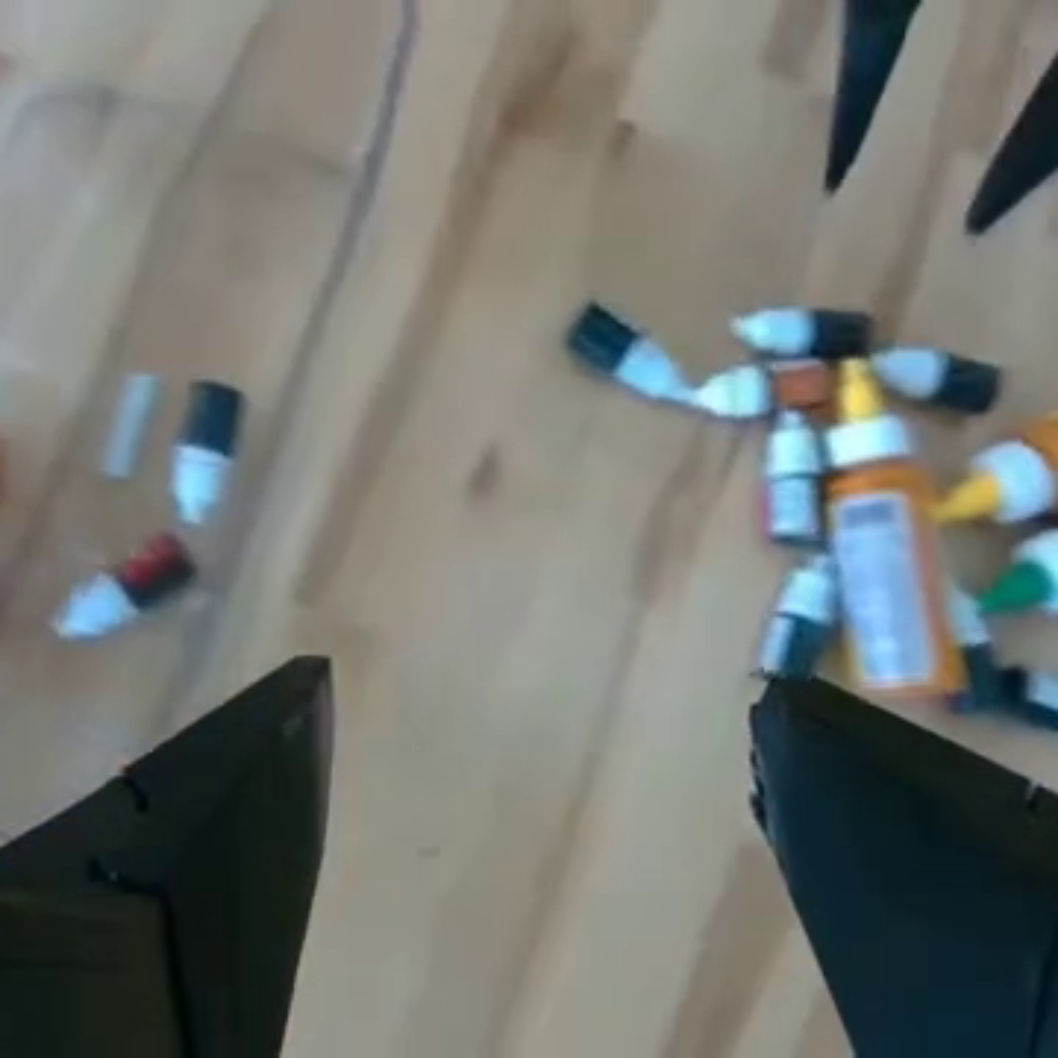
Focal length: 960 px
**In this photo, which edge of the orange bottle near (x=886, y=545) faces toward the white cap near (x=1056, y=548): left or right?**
Right

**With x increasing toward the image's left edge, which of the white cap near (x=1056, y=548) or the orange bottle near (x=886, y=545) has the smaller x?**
The white cap

